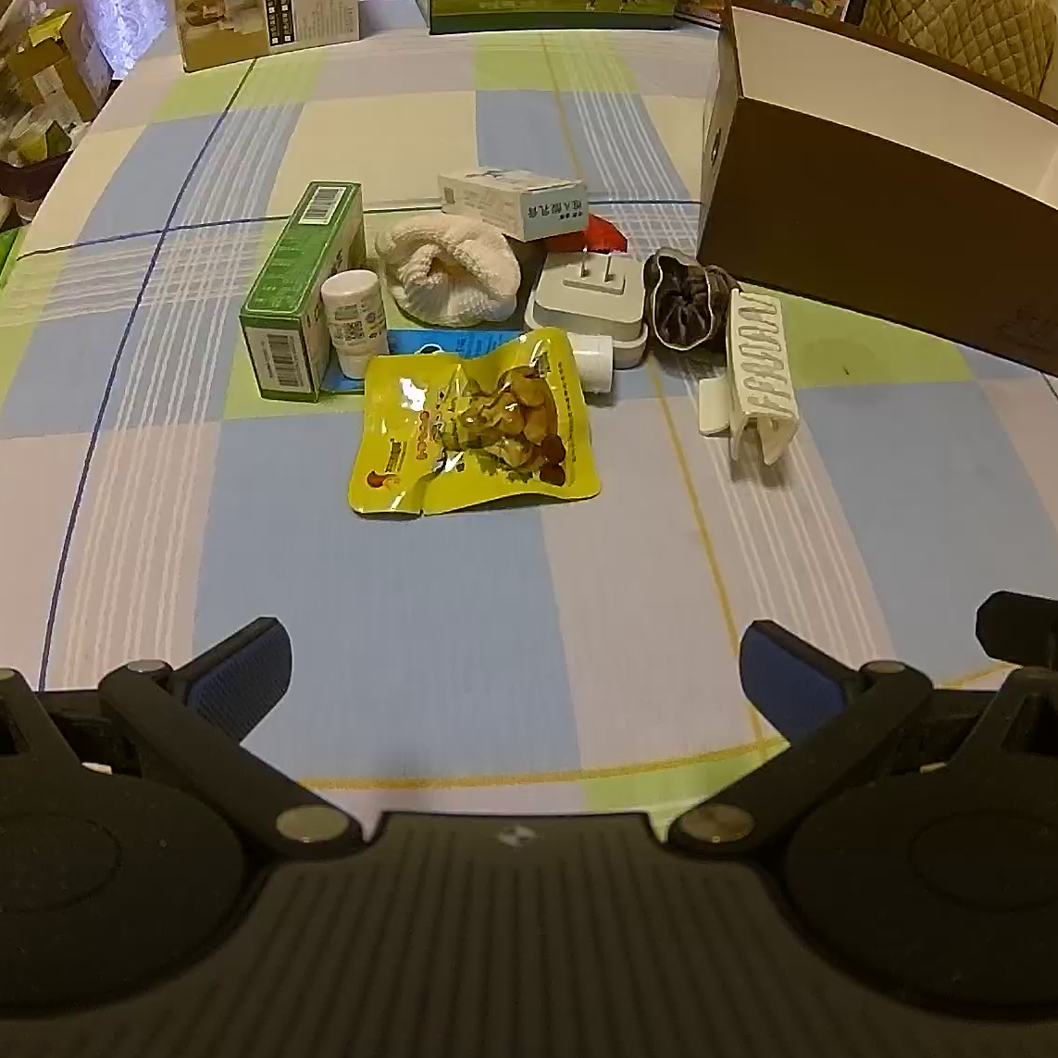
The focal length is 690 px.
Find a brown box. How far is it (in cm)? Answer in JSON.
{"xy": [871, 176], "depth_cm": 31.6}
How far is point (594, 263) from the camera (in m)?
0.357
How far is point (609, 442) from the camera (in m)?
0.323
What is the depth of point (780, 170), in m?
0.333
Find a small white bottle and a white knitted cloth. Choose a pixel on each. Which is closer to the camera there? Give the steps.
Small white bottle: pixel (352, 293), depth ≈ 29.7 cm
White knitted cloth: pixel (450, 268), depth ≈ 34.5 cm
Compare the depths: 29.7 < 34.5
Closer to the camera: small white bottle
